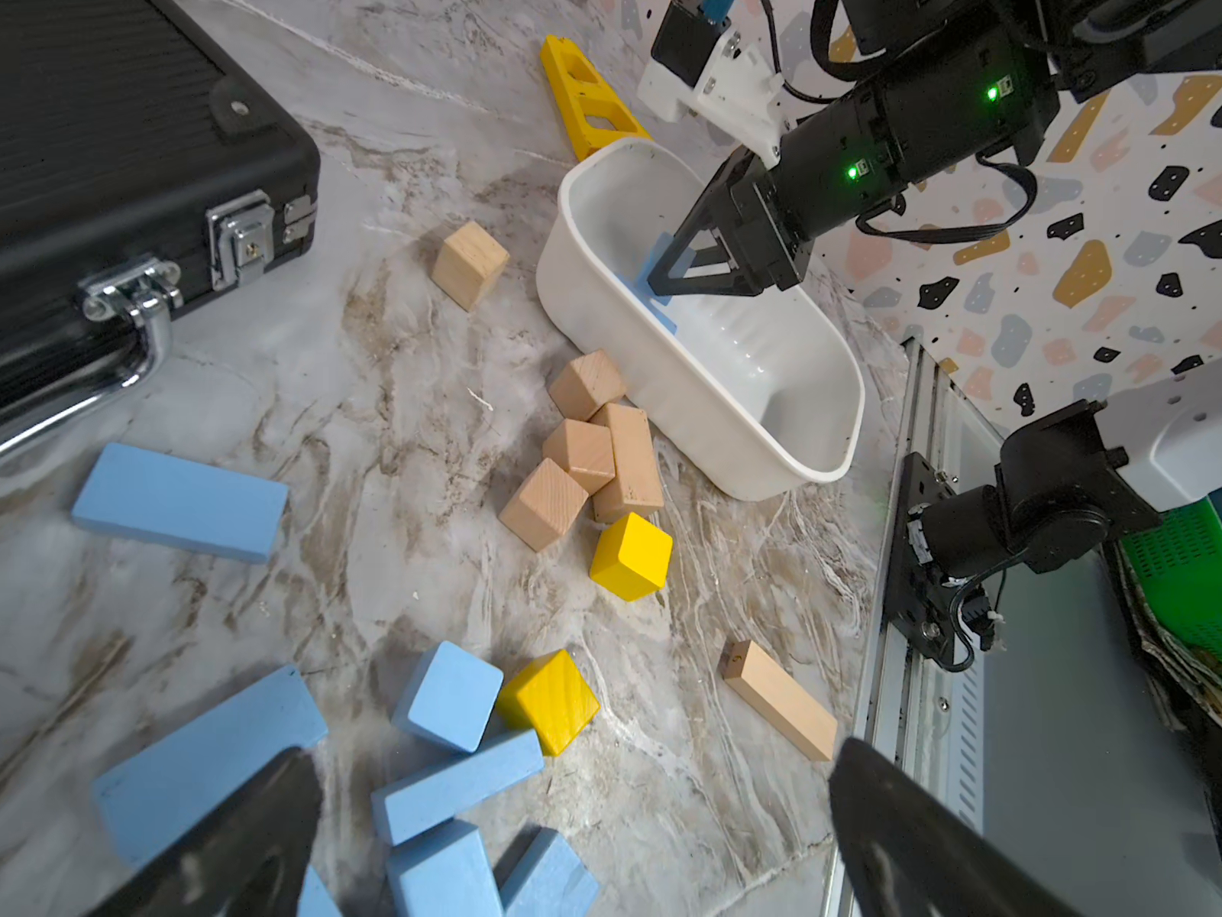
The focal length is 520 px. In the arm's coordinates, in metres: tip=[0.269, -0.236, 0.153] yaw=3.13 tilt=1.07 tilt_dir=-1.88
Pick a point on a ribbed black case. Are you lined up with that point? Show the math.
Ribbed black case: at (50, 147)
Going straight down, the gripper lands at: (423, 781)
Gap right in the image ≈ -0.157 m
Gap up in the image ≈ 0.169 m
Image right, in the arm's axes = (cos(yaw), sin(yaw)) = (cos(3.13), sin(3.13)) = (-1.000, 0.012)
Image up, in the arm's axes = (-sin(yaw), cos(yaw)) = (-0.012, -1.000)
Move = gap right × image right + gap up × image up = -0.157 × (-1.000, 0.012) + 0.169 × (-0.012, -1.000) = (0.155, -0.171) m
Target = tip + move = (0.269, -0.236) + (0.155, -0.171) = (0.424, -0.407) m
Distance to move = √(0.155² + (-0.171)²) = 0.231 m
Lined up (within 0.02 m)? 0.231 ≥ 0.02, so no
